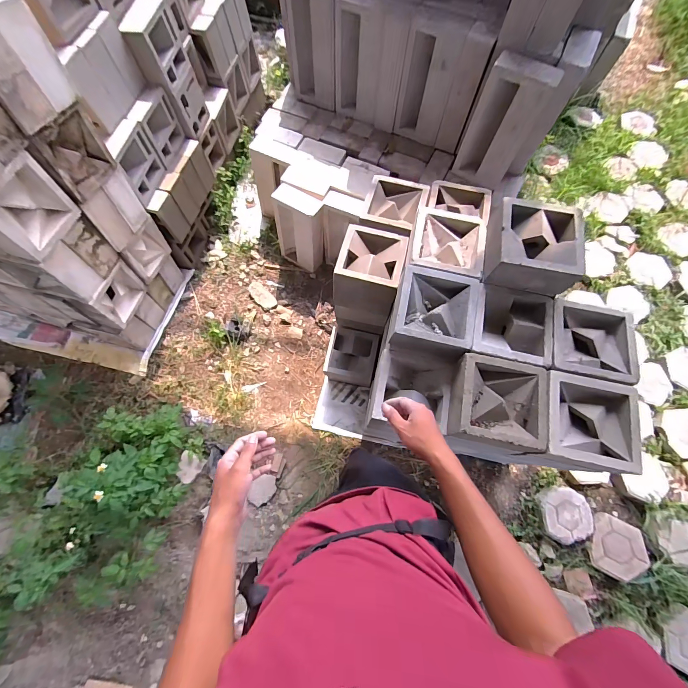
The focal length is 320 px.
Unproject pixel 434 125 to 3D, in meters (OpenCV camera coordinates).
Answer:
(0.370, -0.899, 1.309)

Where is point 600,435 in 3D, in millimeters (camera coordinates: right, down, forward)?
(616, 219, 764)

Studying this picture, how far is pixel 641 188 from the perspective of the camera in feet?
5.42

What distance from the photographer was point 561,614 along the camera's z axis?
1.150 feet

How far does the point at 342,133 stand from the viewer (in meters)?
1.43

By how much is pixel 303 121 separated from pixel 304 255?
61.5 centimetres

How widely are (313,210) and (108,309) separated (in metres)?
0.87

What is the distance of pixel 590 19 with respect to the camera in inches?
40.71

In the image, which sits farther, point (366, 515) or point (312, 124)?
point (312, 124)

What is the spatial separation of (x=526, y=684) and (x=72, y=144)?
1421 millimetres

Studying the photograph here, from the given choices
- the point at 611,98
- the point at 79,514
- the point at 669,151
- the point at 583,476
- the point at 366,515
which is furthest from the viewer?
the point at 611,98

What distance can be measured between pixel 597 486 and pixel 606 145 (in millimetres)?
1749

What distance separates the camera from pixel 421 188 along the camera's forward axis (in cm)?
108.6

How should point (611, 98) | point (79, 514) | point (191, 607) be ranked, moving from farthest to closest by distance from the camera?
point (611, 98) → point (79, 514) → point (191, 607)

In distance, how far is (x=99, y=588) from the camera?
116.3 cm

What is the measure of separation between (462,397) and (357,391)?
72.5 centimetres

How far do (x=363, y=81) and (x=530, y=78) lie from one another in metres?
0.66

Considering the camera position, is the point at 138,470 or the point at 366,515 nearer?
the point at 366,515

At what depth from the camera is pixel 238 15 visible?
60.83 inches

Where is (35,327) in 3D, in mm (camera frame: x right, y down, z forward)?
(-1400, -75, 1448)

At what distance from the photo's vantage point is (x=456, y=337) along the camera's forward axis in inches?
32.83

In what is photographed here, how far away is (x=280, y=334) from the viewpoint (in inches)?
61.03

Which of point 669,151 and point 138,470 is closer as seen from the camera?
point 138,470
